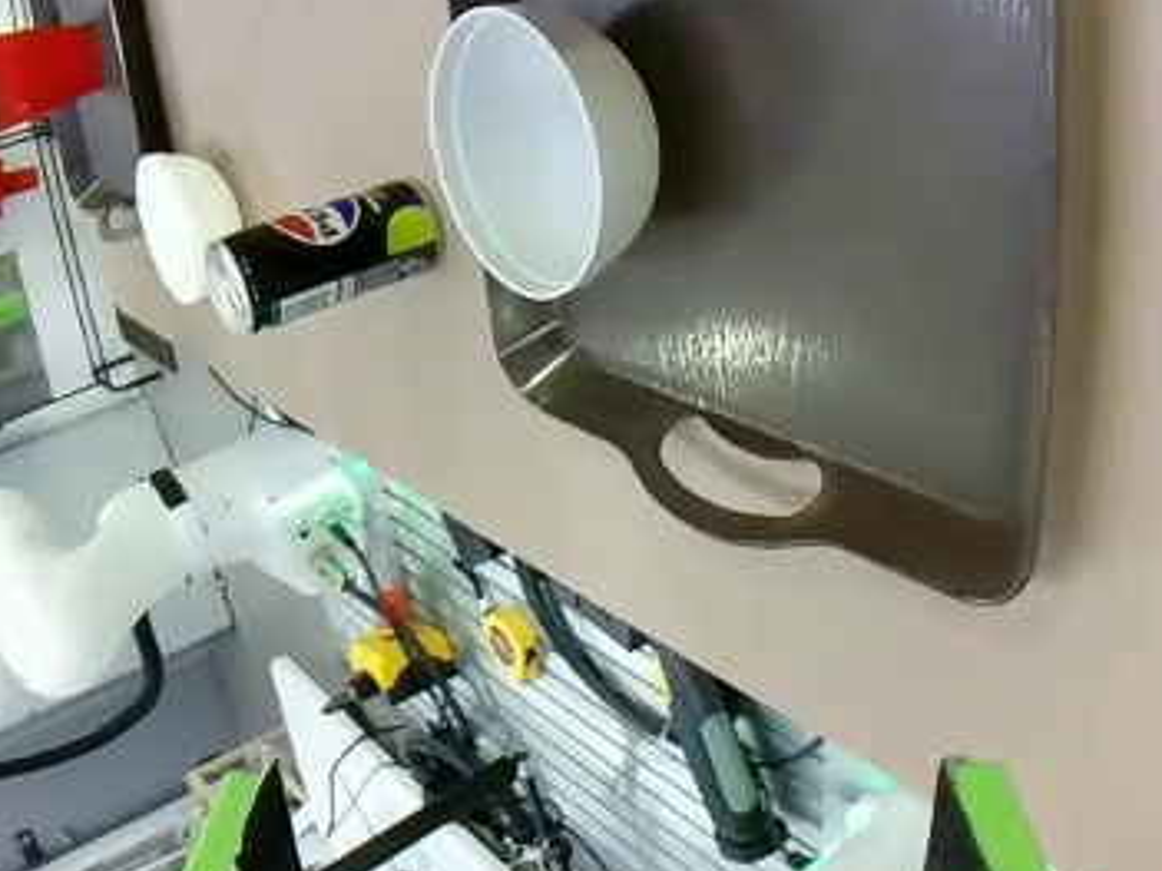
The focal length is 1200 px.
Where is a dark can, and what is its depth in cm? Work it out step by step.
Position in the image: (326, 256)
Edges: (309, 211), (339, 302)
Size in the image = √((339 − 309)² + (302 − 211)²) = 96 px
Actual size ≈ 4.9 cm
Depth = focal length × actual size ÷ size in the image = 1200 × 4.9 ÷ 96 = 61.2 cm
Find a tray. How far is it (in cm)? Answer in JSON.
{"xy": [825, 1], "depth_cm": 36.3}
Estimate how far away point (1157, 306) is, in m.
0.314
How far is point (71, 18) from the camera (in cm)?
99.0
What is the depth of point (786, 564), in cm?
49.3
